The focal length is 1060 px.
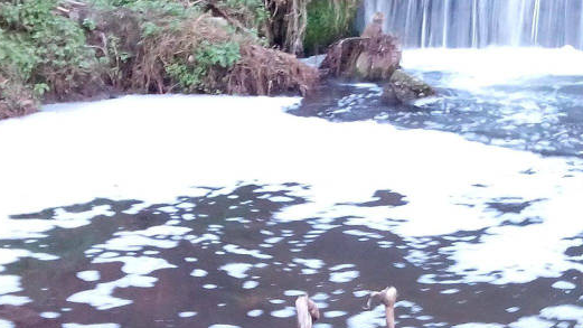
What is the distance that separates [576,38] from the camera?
508 inches

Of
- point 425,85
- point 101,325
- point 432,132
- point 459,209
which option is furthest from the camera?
point 425,85

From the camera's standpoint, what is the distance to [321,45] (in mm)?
12710

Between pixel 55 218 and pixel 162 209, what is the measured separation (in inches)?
22.5

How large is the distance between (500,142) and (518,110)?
58.2 inches

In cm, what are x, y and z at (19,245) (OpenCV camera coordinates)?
(-131, 40, 519)

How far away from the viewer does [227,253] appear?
16.7 ft

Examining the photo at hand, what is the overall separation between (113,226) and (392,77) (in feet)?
15.6

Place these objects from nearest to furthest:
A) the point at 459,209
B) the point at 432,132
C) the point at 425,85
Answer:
the point at 459,209 → the point at 432,132 → the point at 425,85

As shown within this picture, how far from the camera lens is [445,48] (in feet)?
43.7

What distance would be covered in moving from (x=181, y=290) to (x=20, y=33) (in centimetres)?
506

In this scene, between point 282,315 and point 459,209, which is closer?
point 282,315

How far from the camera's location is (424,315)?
4250mm

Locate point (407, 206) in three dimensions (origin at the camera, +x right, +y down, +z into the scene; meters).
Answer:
(0.65, 0.24, 5.88)

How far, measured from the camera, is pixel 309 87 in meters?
10.1

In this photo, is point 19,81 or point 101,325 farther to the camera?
point 19,81

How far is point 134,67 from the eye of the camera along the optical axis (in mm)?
9803

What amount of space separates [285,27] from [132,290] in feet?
25.5

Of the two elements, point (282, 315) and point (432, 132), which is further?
point (432, 132)

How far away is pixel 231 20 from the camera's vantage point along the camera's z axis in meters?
10.8

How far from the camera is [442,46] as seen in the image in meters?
13.4

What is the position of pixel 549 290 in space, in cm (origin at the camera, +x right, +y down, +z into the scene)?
(111, 54, 448)

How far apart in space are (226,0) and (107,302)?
277 inches
